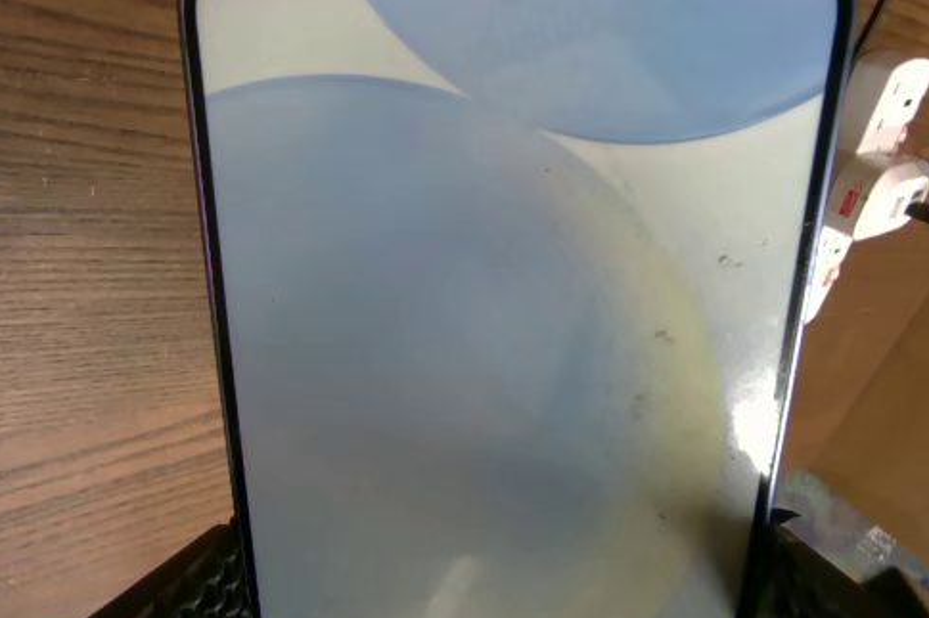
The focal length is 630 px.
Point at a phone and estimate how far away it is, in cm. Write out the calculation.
Pixel: (516, 171)
Endpoints: (217, 340), (797, 340)
Size in pixels = 797 − 217 = 580 px
Actual size ≈ 7.2 cm
Depth = focal length × actual size ÷ size in pixels = 630 × 7.2 ÷ 580 = 7.8 cm
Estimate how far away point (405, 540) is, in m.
0.086
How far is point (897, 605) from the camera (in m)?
0.287
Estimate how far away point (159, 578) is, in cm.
7.2
